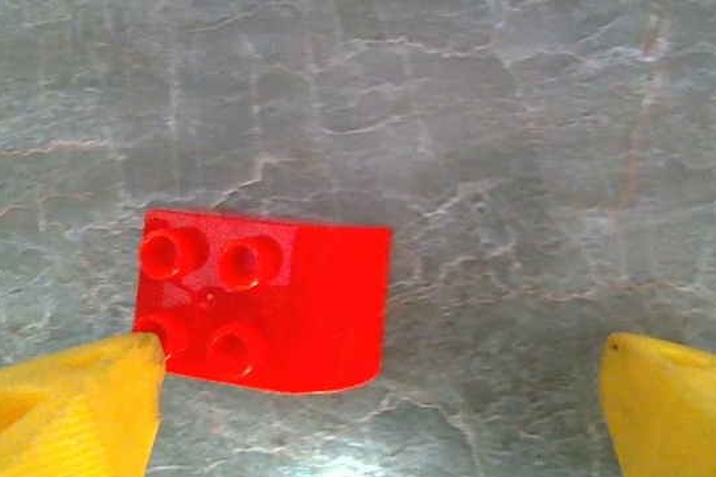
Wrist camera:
(1) Estimate the red two-stud-wide lego brick's real width, not how big it looks in the image. Reply in plain English.
Solution: Around 3.1 centimetres across.
(2) Tell me how long the red two-stud-wide lego brick is, end to end. Reply in plain English.
Solution: 4.8 centimetres end to end.
(3) If I'm looking through this camera, how far away is the red two-stud-wide lego brick? Reply in plain English.
Solution: Depth: 9.6 centimetres.
